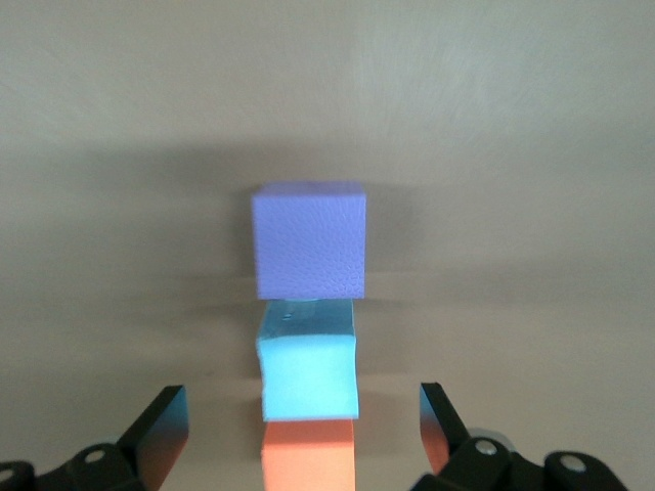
in gripper-cam coordinates, is the orange block at column 305, row 454 an up move or a down move?
a) up b) down
=> b)
What is the forward (approach-axis) distance from the jaw tips to the purple block at column 308, row 224?
a) 19 cm b) 34 cm c) 10 cm d) 6 cm
=> d)
fingertips to the blue block at column 305, row 340, forward component along the gripper's pointing direction only?
a) 1 cm b) 5 cm c) 3 cm d) 2 cm
=> b)
on the wrist cam picture how far up or down is the purple block at column 308, row 224 from where the fingers aim
a) 7 cm down b) 7 cm up
=> b)
